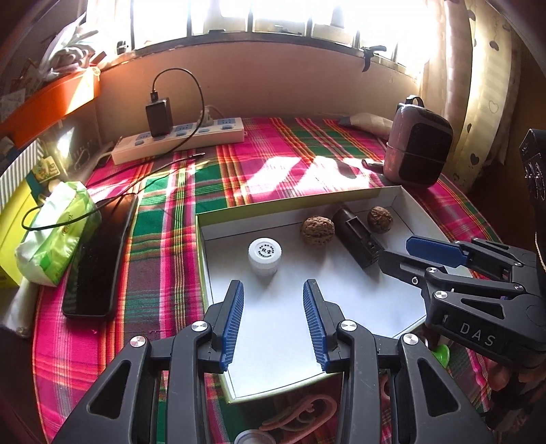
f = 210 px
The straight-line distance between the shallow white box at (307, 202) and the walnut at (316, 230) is 33 mm.
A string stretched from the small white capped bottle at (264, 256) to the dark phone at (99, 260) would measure 171 mm.
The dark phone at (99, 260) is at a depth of 160 mm.
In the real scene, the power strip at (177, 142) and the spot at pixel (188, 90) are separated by 185 mm, point to point.
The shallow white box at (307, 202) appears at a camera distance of 200 mm.
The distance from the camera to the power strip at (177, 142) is 310 mm.
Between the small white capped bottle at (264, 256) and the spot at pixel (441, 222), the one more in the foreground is the small white capped bottle at (264, 256).
